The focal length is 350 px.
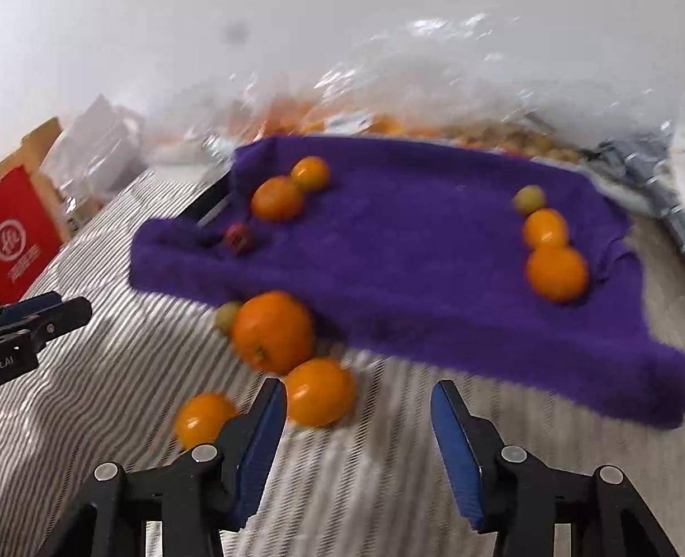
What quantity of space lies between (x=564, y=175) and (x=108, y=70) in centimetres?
81.3

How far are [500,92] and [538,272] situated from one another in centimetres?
25.1

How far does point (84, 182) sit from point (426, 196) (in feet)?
1.862

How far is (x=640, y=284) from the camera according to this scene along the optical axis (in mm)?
154

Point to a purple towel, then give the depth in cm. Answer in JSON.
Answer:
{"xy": [408, 253], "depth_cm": 23.4}

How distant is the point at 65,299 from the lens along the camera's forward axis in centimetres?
25.7

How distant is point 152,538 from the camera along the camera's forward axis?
0.112 metres

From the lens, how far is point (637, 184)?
24.3 cm

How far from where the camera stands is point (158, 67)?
48.5 centimetres

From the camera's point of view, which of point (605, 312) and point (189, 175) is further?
point (189, 175)

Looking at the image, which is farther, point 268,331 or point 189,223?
point 189,223

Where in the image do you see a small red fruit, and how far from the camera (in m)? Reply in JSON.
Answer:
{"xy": [239, 238], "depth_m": 0.243}

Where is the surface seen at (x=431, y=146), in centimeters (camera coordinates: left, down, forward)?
(-8.2, -12.4, 29.8)

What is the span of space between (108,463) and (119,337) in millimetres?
184

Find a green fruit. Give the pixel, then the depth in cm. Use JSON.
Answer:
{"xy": [529, 197], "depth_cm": 24.2}

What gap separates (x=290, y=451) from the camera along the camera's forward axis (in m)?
0.148

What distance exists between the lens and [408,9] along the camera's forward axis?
33.7 centimetres

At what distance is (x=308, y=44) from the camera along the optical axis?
1.331 ft

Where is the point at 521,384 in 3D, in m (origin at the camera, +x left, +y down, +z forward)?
(-0.093, 0.055, 0.157)

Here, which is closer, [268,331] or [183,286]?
[268,331]
